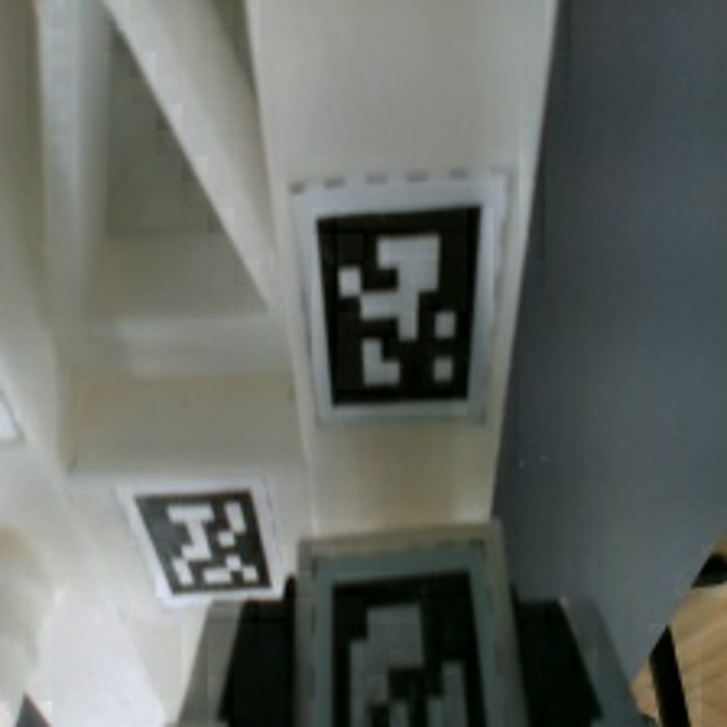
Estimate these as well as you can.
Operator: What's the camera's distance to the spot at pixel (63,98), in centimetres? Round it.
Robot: 6 cm
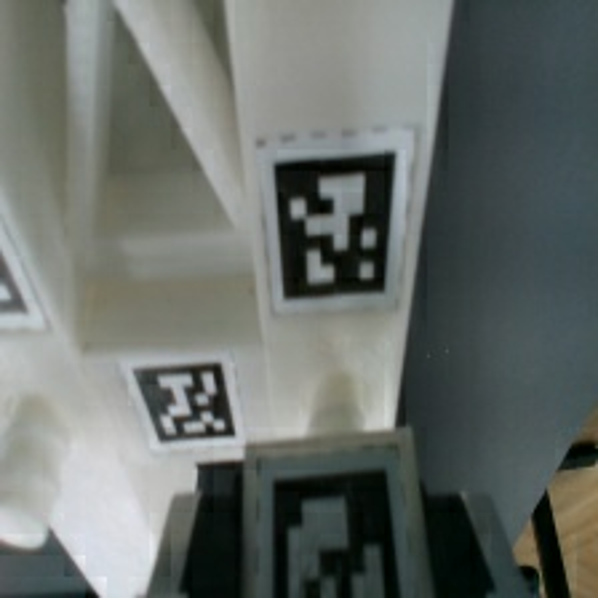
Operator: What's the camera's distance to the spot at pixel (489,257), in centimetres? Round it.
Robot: 23 cm
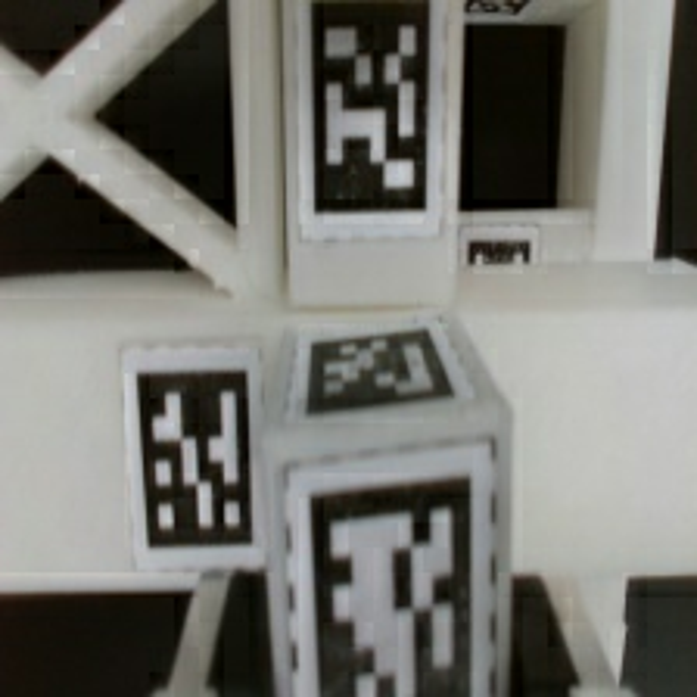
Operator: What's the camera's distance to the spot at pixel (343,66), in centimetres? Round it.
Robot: 8 cm
